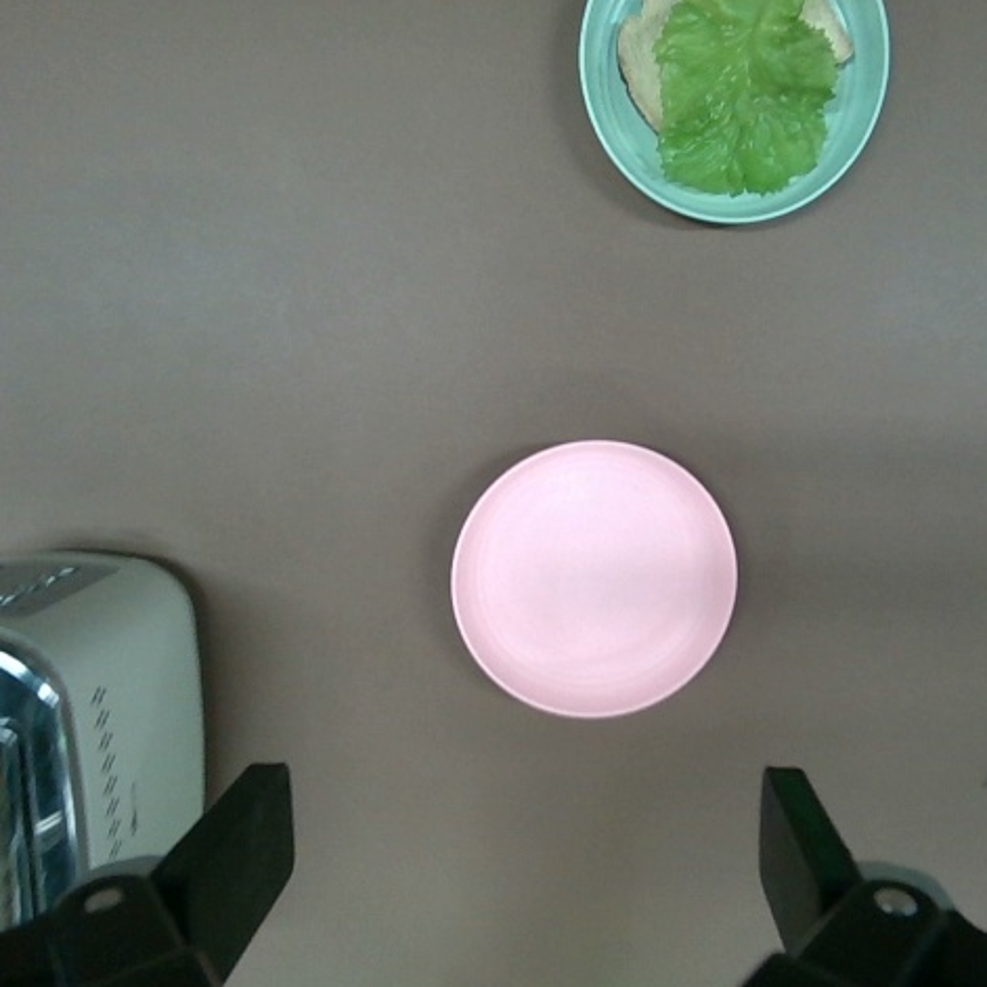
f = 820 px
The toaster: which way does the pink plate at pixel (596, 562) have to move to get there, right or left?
left
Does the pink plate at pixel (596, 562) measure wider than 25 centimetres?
no
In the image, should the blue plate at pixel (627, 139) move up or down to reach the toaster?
down
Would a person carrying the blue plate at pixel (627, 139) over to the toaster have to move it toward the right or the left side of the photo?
left
